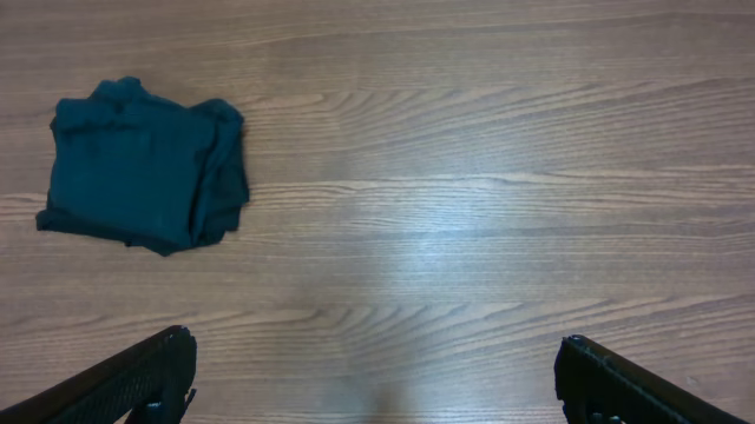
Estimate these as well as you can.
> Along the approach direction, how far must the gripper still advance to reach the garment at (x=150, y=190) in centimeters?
about 31.9 cm
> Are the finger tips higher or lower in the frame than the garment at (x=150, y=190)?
lower
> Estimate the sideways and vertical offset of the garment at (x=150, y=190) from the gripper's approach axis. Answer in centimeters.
left 25.4 cm, down 9.1 cm
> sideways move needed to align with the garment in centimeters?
left 25.4 cm
